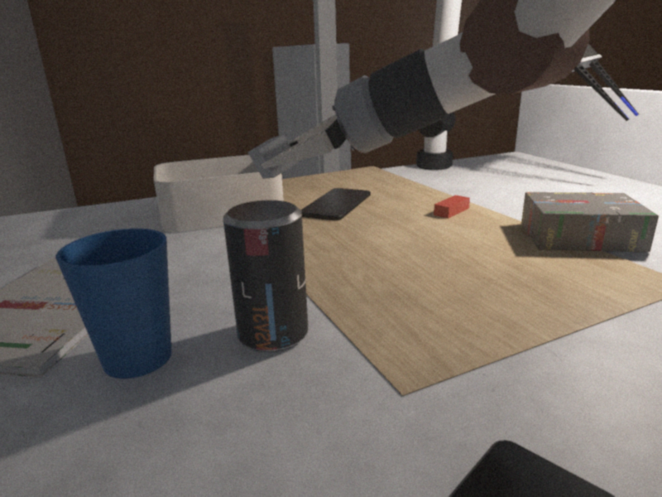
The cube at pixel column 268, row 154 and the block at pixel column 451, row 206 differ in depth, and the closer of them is the cube.
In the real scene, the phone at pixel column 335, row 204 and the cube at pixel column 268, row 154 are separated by 348 millimeters, point to point.
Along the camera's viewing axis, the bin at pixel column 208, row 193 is 705 millimeters out.
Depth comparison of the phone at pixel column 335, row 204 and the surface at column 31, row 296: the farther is the phone at pixel column 335, row 204.
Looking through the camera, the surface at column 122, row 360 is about 383 millimeters away.
